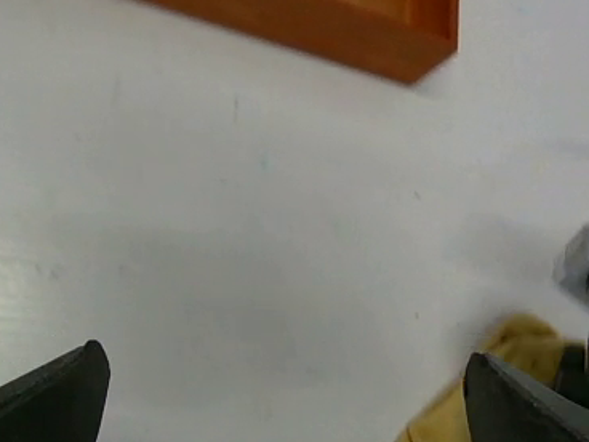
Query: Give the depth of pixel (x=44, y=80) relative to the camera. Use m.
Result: 0.322 meters
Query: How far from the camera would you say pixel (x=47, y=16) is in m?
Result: 0.330 meters
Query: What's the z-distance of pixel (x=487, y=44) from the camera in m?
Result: 0.453 meters
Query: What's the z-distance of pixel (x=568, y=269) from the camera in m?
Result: 0.266 meters
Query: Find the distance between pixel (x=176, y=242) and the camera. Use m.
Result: 0.330 meters
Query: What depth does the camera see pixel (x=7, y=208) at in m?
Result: 0.301 meters
